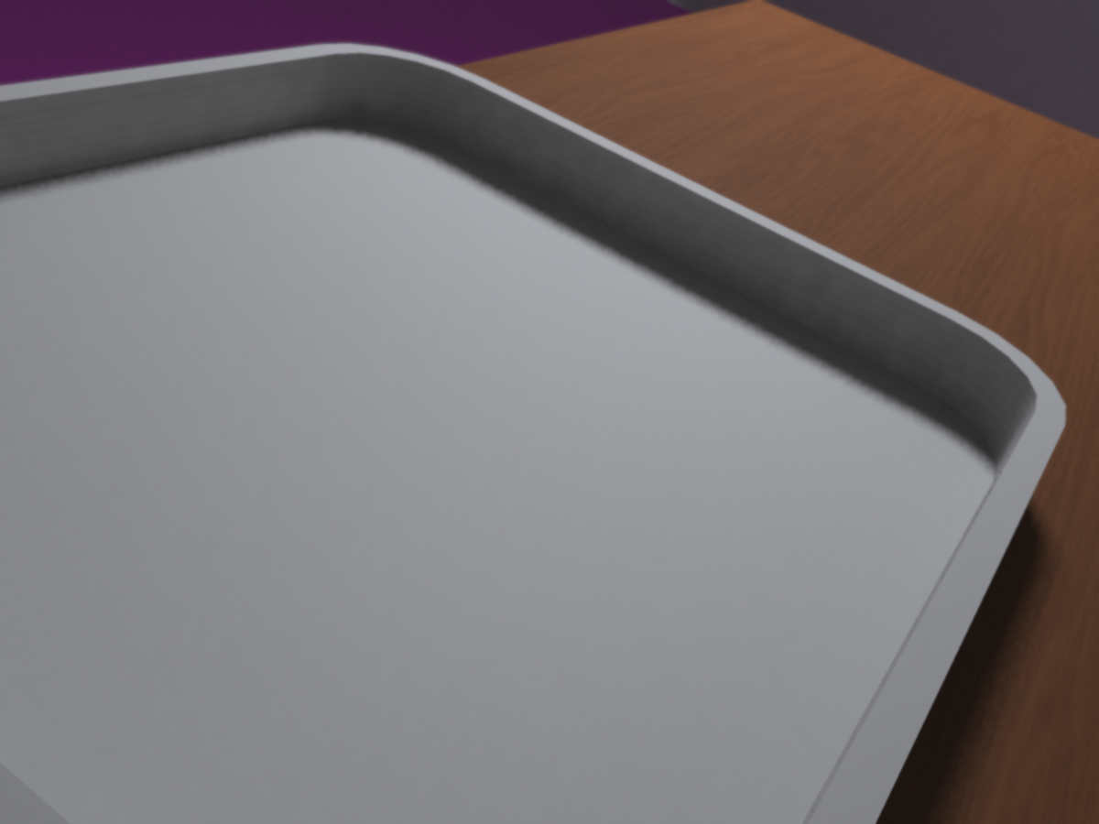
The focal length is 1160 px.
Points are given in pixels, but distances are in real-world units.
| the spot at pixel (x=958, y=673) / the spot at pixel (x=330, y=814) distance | 13cm |
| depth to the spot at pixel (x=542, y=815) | 16cm |
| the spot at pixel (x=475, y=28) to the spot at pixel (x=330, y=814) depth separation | 359cm |
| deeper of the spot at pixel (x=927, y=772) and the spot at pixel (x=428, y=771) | the spot at pixel (x=927, y=772) |
